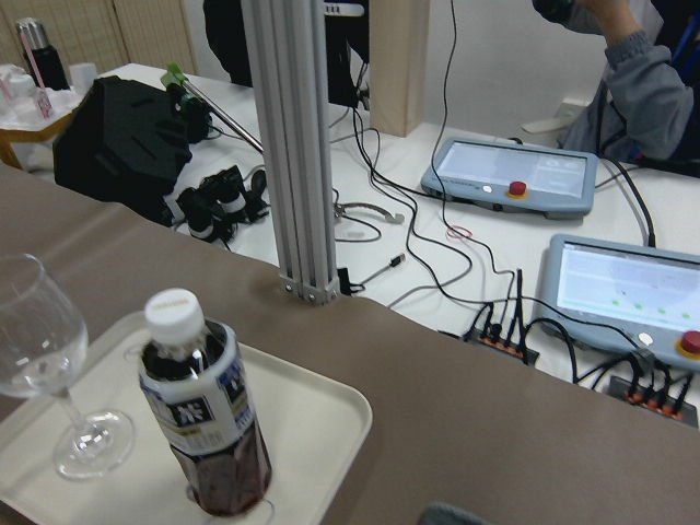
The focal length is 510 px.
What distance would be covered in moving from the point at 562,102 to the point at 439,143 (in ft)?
4.392

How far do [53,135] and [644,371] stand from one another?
1.080 m

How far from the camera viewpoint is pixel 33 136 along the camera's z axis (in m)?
0.984

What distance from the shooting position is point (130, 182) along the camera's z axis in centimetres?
83.3

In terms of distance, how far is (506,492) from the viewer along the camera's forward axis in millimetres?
411

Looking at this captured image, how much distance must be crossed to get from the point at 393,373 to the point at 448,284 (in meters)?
0.283

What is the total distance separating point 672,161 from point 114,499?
42.69 inches

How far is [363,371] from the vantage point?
510 mm

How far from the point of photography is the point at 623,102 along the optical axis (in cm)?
90.3

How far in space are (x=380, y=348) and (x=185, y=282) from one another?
0.258 meters

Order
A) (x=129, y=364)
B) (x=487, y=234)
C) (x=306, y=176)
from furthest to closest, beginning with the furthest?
(x=487, y=234) > (x=129, y=364) > (x=306, y=176)

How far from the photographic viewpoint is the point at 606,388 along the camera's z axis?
1.929 ft

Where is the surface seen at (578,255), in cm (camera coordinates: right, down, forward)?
(34.1, -0.8, 76.0)

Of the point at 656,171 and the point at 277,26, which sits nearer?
the point at 277,26

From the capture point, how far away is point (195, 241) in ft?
2.251

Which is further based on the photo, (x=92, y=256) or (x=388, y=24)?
(x=388, y=24)

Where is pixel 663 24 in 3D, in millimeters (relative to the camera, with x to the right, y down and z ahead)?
(583, -442, 940)

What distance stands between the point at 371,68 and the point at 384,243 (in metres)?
0.460

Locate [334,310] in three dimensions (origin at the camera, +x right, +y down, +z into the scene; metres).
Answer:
(-0.019, 0.056, 0.574)

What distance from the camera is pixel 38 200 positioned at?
78.3 centimetres

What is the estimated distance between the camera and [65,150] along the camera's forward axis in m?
0.855

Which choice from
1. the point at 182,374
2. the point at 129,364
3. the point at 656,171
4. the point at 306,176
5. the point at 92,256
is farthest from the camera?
the point at 656,171
